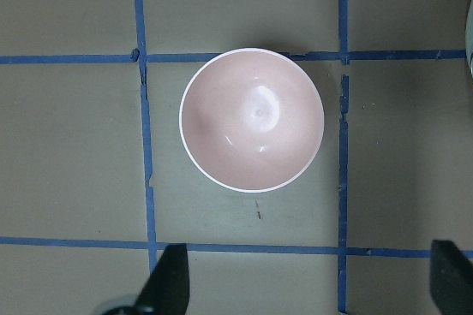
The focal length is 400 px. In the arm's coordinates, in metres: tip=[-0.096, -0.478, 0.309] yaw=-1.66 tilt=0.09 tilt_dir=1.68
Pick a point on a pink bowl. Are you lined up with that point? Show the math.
Pink bowl: at (252, 121)
Spot straight below the gripper: (308, 133)
Gap right in the picture ~ -0.067 m
Gap up in the picture ~ 0.007 m
Picture right, in the arm's axes = (cos(yaw), sin(yaw)) = (cos(-1.66), sin(-1.66)) = (-0.089, -0.996)
Picture up, in the arm's axes = (-sin(yaw), cos(yaw)) = (0.996, -0.089)
Move = gap right * picture right + gap up * picture up = -0.067 * (-0.089, -0.996) + 0.007 * (0.996, -0.089) = (0.013, 0.066) m
Goal = tip + move = (-0.096, -0.478) + (0.013, 0.066) = (-0.083, -0.412) m
Distance to move = sqrt(0.013**2 + 0.066**2) = 0.067 m
Lined up (within 0.02 m)? 0.067 >= 0.02, so no
